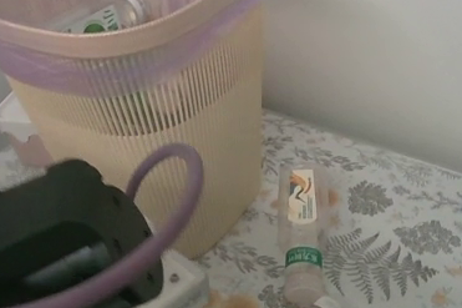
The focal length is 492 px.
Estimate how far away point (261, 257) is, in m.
0.575
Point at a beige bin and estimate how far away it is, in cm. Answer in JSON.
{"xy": [172, 115], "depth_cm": 43.5}
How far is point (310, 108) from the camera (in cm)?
81.6
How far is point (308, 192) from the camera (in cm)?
55.9
